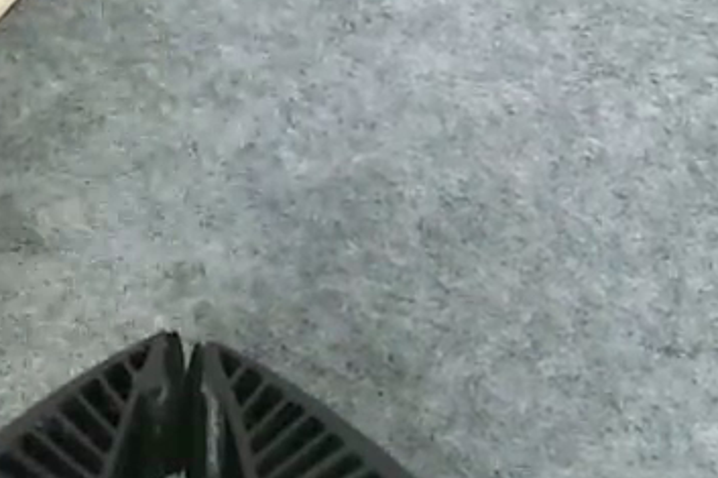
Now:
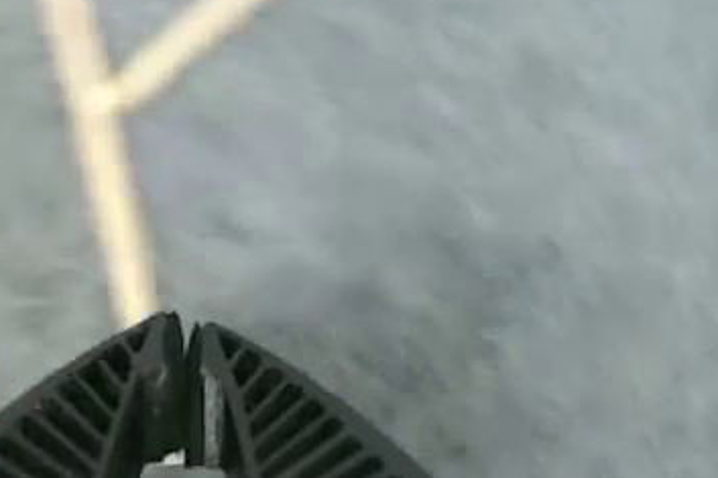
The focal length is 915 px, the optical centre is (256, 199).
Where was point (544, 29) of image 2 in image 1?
out of view
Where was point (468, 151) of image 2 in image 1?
[292, 115]
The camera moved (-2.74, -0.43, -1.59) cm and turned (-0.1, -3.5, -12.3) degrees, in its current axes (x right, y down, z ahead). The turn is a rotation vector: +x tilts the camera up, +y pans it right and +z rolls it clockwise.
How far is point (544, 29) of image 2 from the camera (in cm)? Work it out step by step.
In image 1: out of view, so can't triangulate
Estimated depth: about 24.9 cm
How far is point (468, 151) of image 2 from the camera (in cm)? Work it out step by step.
In image 1: (292, 115)
Lens distortion: small
With the camera's turn undone = (292, 115) rotated by (0.1, 3.5, 12.3) degrees = (365, 129)
Parallax in x = 365 - 468 = -103 px
Pixels from centre = 365 - 256 = 109 px
Depth = (focal length * move right - pixels from centre * move ahead) / parallax = (915 * (-2.74) - 109 * (-1.59)) / (-103) = (-2507.1 - (-173.31)) / (-103) = -2333.79 / (-103) = 22.7 cm
